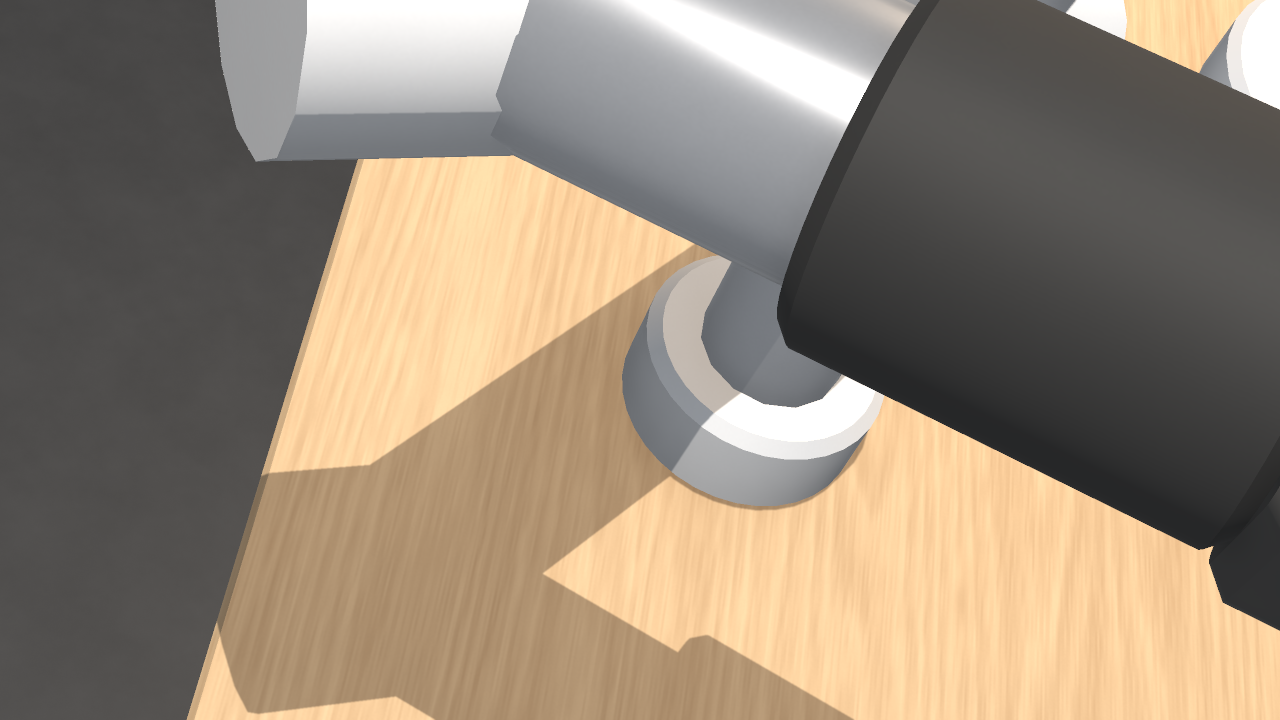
point x=466, y=719 distance from viewpoint (inches): 23.6
which farther point x=862, y=386 or point x=1193, y=115: point x=862, y=386
depth at point x=89, y=237 (inches): 68.9
point x=857, y=443 depth (inches): 26.3
point x=98, y=457 camera range (inches): 64.2
distance from camera to point x=651, y=613 (inches): 25.2
direct distance point x=857, y=443–point x=89, y=237 (inches): 47.5
